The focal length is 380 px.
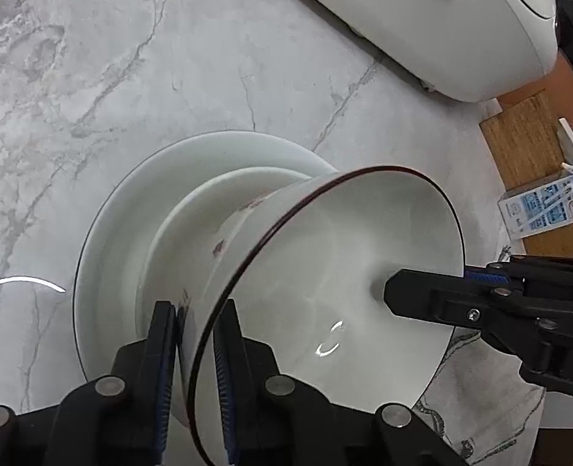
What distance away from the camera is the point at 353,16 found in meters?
0.29

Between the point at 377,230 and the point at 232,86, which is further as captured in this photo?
the point at 232,86

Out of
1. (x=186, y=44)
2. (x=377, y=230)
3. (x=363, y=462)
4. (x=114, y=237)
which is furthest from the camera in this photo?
(x=186, y=44)

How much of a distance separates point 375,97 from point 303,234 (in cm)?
22.6

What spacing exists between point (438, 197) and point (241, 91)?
0.538 ft

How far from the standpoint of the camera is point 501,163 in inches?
17.07

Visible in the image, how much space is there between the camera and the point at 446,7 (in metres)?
0.24

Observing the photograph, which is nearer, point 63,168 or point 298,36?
point 63,168

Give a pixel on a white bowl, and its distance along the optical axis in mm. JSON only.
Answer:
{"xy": [329, 265], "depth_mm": 165}

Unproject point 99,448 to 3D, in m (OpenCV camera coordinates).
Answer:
(-0.032, 0.041, 0.057)

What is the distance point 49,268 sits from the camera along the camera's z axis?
0.17m

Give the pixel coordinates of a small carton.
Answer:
(543, 206)

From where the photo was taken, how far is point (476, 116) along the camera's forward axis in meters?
0.44

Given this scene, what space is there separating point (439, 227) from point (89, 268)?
145 millimetres

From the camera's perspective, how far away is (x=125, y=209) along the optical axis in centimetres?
13.9

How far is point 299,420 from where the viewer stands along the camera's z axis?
7.1 centimetres

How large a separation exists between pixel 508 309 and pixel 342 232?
0.256 feet

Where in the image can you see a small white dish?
[182,222]

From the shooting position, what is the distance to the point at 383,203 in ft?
0.50

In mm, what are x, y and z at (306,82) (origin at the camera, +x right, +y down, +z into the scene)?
(20, -119, 289)

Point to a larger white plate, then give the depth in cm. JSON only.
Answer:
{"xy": [108, 265], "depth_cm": 13.5}
